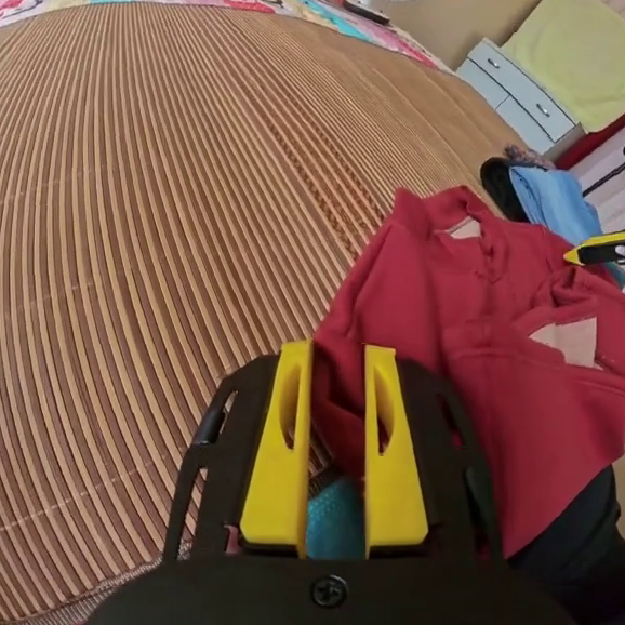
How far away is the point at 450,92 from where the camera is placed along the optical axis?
2.774 feet

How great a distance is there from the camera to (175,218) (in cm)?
22.5

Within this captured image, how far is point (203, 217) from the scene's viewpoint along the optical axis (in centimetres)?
23.3

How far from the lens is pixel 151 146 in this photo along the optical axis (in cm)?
25.5

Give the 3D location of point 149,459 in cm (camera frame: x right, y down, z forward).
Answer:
(-9.1, 7.6, 14.1)

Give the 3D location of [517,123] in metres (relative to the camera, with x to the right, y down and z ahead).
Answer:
(1.460, -1.477, 1.730)

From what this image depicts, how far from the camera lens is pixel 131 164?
0.24 metres

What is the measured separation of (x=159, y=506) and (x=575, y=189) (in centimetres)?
90.3

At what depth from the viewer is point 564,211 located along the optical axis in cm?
47.8

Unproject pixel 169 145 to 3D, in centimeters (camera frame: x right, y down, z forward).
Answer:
(-14.2, -16.6, 26.3)

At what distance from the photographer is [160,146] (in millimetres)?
258

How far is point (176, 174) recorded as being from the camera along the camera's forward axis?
9.71 inches

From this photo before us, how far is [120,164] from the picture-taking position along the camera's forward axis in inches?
9.13
